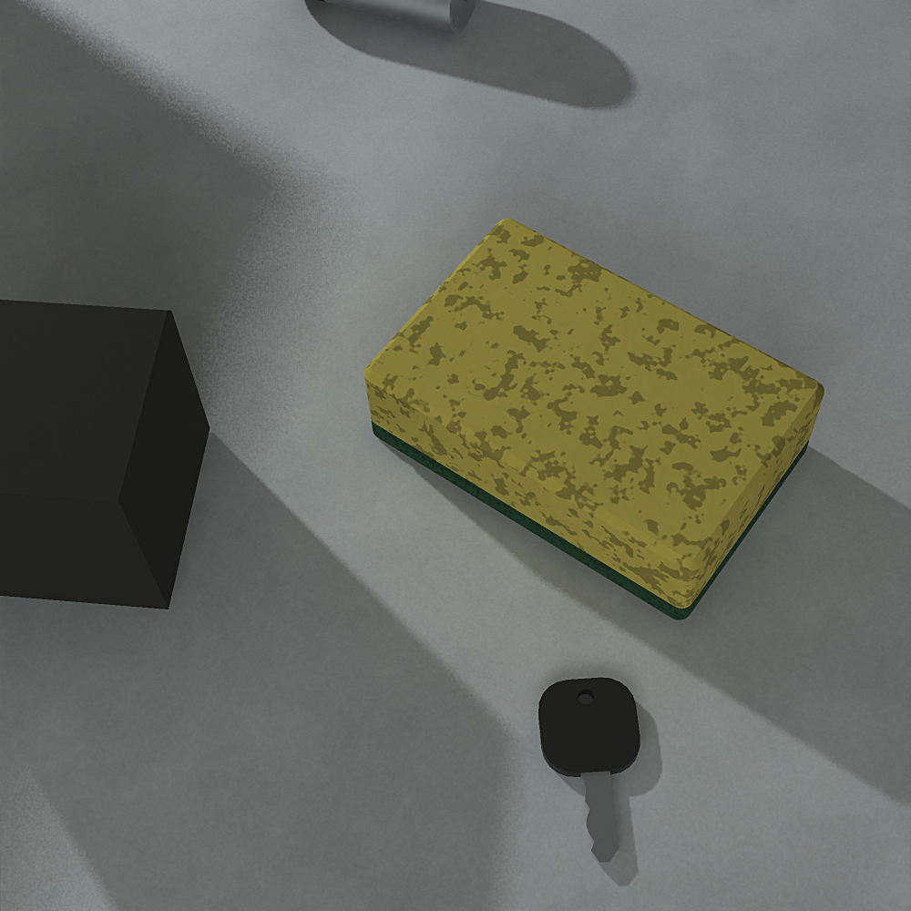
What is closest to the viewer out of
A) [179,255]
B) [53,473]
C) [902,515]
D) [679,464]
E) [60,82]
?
[53,473]

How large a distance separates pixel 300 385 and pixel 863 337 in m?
0.163

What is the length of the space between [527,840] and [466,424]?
0.104m

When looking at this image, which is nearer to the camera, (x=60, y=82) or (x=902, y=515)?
(x=902, y=515)

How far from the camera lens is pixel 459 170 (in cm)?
46.5

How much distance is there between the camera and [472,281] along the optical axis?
40.3 centimetres

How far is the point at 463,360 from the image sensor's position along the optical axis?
0.389 meters

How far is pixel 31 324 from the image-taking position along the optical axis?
0.368m

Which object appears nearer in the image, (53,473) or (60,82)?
(53,473)

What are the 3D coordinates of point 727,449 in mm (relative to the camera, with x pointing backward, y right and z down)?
(-372, 68, -1)

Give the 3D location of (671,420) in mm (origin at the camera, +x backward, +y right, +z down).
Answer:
(-377, 55, -9)

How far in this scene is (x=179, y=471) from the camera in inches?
15.27

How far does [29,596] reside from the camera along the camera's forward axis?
0.389m

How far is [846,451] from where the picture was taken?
1.333 feet

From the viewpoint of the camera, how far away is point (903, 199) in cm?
45.3

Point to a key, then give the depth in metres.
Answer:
(591, 747), 0.361 metres

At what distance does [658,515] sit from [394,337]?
87 millimetres

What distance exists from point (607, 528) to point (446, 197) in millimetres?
141
